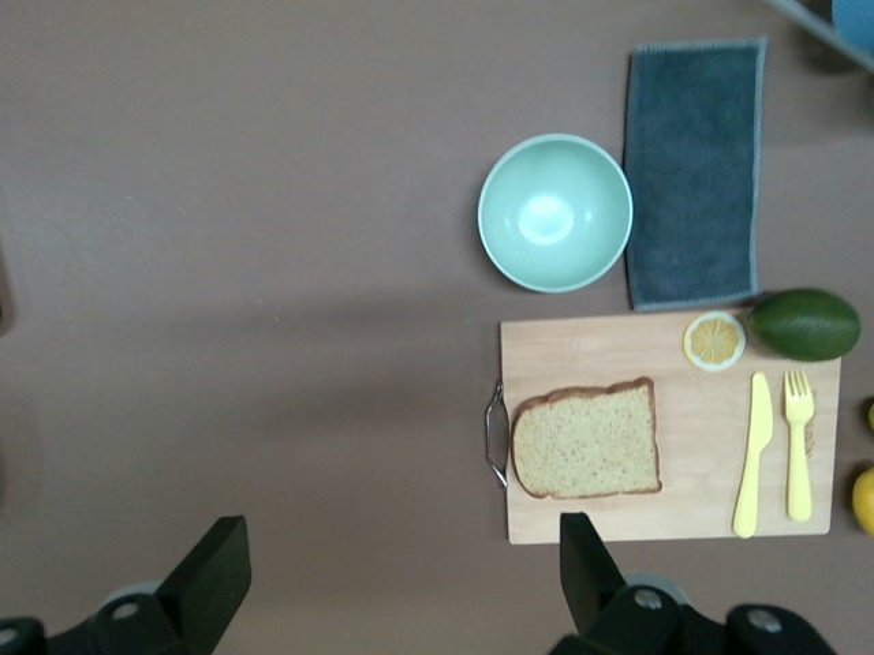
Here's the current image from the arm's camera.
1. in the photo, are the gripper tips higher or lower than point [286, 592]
In the photo, the gripper tips appear higher than point [286, 592].
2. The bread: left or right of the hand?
I'm going with right.
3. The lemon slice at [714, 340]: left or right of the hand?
I'm going with right.
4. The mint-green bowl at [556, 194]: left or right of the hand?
I'm going with right.
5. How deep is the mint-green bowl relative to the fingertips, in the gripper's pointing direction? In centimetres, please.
Around 34.5 cm to go.
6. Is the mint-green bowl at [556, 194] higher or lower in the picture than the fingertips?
The mint-green bowl at [556, 194] is higher in the picture.
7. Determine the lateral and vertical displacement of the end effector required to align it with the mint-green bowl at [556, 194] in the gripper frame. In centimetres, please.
Go 12.2 cm to the right and 14.7 cm up.
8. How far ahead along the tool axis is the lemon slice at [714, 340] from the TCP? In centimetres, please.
34.5 cm ahead.
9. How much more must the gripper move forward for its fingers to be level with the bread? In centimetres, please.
Estimated 34.6 cm.
